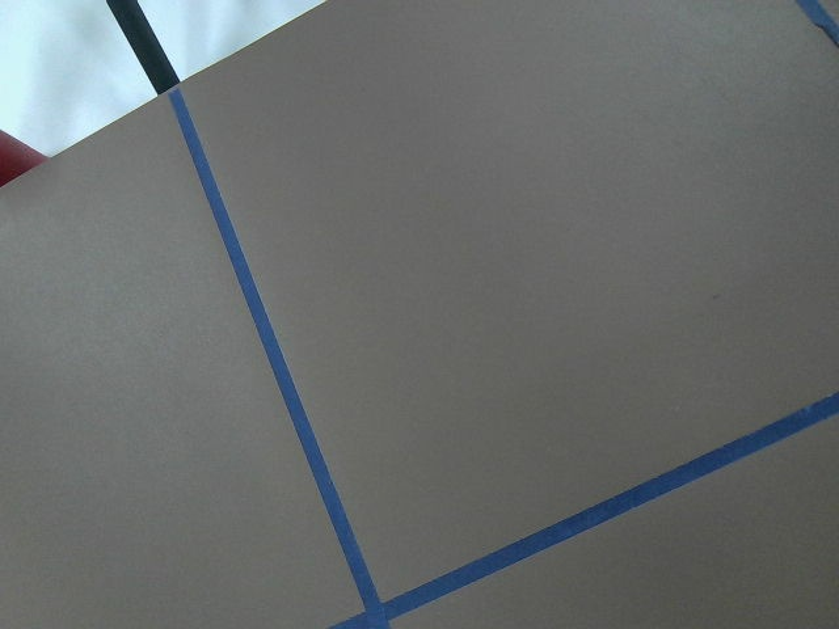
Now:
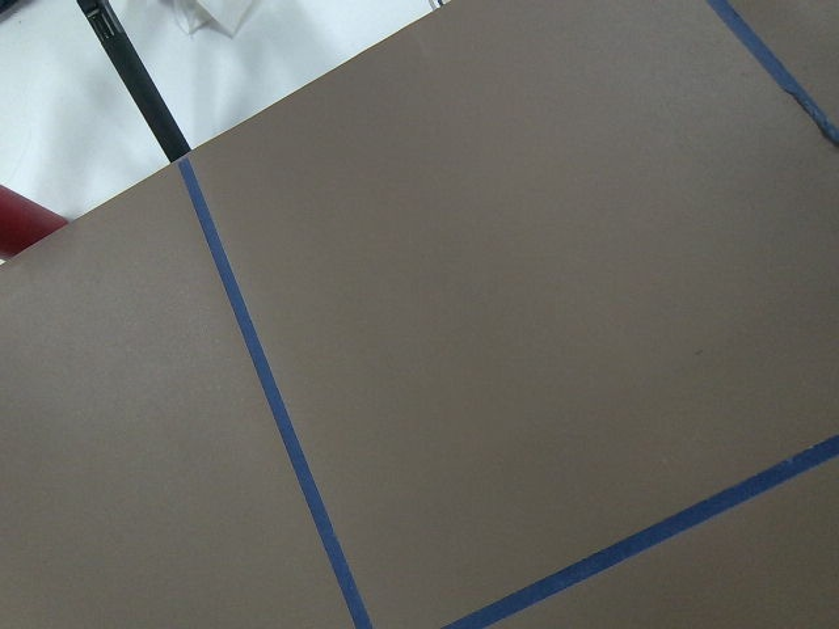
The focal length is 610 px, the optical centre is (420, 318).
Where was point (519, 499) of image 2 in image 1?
[525, 446]
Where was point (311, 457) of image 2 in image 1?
[307, 402]
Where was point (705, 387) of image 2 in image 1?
[723, 332]
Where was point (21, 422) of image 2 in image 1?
[2, 363]
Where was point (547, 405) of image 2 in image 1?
[556, 349]
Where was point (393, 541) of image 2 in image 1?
[393, 488]
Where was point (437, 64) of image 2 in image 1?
out of view
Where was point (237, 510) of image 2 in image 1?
[230, 455]
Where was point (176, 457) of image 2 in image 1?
[165, 401]
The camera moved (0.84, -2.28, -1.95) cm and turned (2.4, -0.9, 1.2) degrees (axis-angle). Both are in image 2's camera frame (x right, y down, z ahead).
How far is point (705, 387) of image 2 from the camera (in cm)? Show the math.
Match in image 1: (723, 332)
Lens distortion: small
Corrected for the turn = (723, 332) rotated by (-2.4, 0.9, -1.2) degrees = (736, 351)
Parallax in y = 351 - 387 = -36 px
Pixels from centre = 351 - 318 = 33 px
Depth = (focal length × move down - pixels from centre × move ahead) / parallax = (610 × (-2.28) - 33 × (-1.95)) / (-36) = (-1390.8 - (-64.35)) / (-36) = -1326.45 / (-36) = 36.8 cm
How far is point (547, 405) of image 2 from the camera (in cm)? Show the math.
Match in image 1: (556, 349)
Lens distortion: small
Corrected for the turn = (556, 349) rotated by (-2.4, 0.9, -1.2) degrees = (567, 372)
Parallax in y = 372 - 405 = -33 px
Pixels from centre = 372 - 318 = 54 px
Depth = (focal length × move down - pixels from centre × move ahead) / parallax = (610 × (-2.28) - 54 × (-1.95)) / (-33) = (-1390.8 - (-105.3)) / (-33) = -1285.5 / (-33) = 39.0 cm
